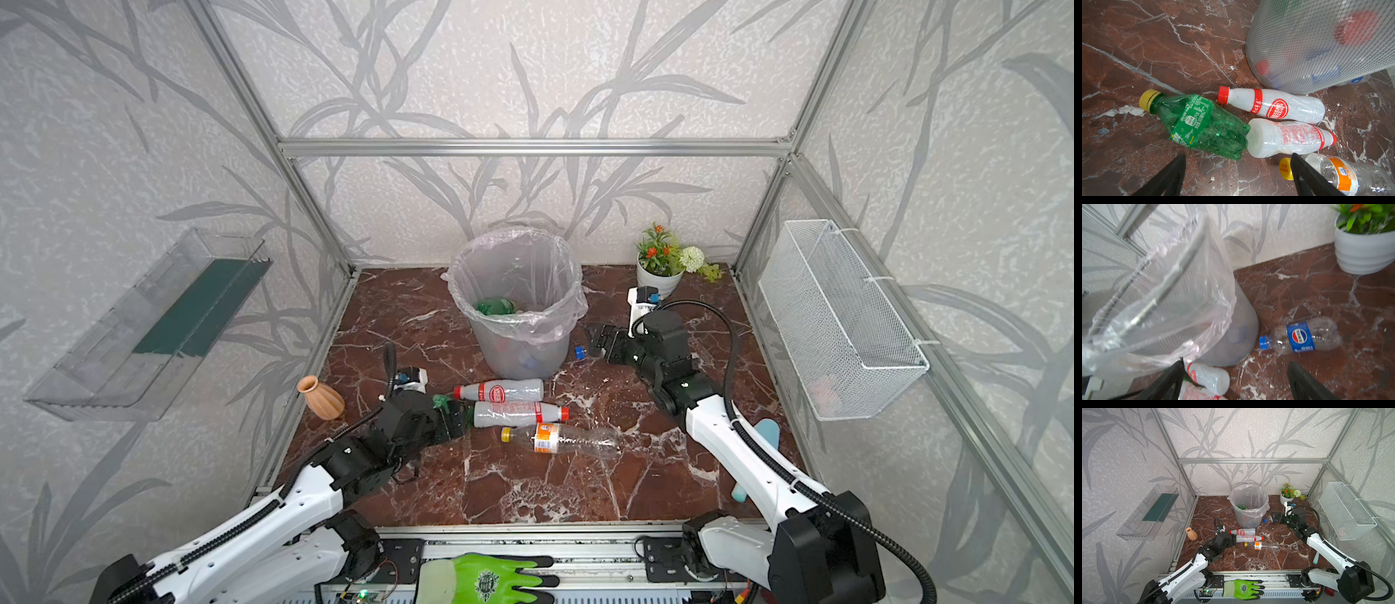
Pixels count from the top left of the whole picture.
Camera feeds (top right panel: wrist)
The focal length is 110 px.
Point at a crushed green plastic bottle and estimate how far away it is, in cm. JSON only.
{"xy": [1207, 125], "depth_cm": 15.6}
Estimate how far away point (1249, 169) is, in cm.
19.3
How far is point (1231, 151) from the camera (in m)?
0.148
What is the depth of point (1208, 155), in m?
0.179
